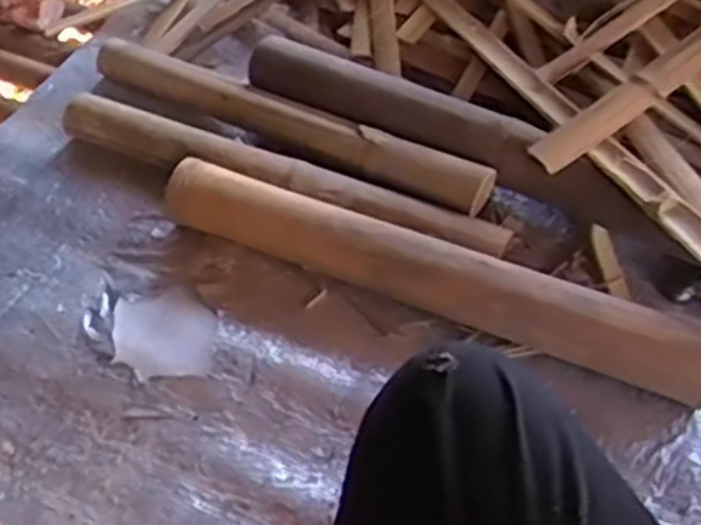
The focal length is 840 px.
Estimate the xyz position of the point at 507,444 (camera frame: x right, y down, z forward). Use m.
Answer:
(0.094, 0.109, 0.546)

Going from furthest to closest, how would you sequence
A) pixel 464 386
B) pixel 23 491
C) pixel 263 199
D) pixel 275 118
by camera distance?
pixel 275 118 → pixel 263 199 → pixel 23 491 → pixel 464 386

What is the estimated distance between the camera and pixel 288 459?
2.443 feet

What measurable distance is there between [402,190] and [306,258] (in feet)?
0.431

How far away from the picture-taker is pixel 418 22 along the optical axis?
1024mm

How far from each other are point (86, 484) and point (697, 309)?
0.583 meters

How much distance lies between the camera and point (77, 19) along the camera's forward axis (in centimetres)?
112.5

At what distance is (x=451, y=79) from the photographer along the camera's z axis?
3.328 feet

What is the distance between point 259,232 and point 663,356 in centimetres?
37.1

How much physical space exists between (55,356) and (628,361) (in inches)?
20.12

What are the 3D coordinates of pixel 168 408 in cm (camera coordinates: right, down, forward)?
(-16.5, 13.0, 76.6)

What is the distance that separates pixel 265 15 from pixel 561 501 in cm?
74.4

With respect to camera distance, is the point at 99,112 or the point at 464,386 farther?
the point at 99,112

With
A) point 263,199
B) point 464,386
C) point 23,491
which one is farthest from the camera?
point 263,199

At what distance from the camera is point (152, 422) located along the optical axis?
2.491 feet

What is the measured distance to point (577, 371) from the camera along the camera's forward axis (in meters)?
0.781

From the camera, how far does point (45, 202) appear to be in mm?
908

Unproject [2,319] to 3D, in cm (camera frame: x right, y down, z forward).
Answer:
(-34.2, 5.6, 81.2)

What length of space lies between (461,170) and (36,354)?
454mm

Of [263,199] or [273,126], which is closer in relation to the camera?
[263,199]

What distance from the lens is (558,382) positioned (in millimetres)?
774

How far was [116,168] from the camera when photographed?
0.951m

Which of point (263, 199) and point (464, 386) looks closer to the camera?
point (464, 386)
